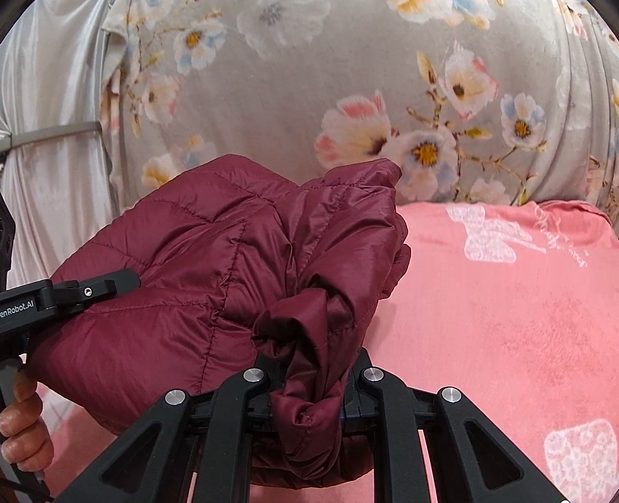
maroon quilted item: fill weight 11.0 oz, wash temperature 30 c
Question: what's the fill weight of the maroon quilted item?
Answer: 11.0 oz

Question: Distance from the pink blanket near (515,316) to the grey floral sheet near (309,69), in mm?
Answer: 578 mm

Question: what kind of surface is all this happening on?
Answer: it looks like a bed or something similar covered in pink patterned fabric.

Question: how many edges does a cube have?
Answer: a cube has 12 edges.

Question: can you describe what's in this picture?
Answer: a black gripper is in front of a bunched-up, maroon quilted item that looks like a puffer jacket, with a second black gripper at the left and a hand below it. behind it there's a pink cover with pale patterns. grey fabric with big flowers hangs at the back, next to a plain silvery curtain.

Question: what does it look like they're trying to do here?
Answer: handling or folding a puffy garment

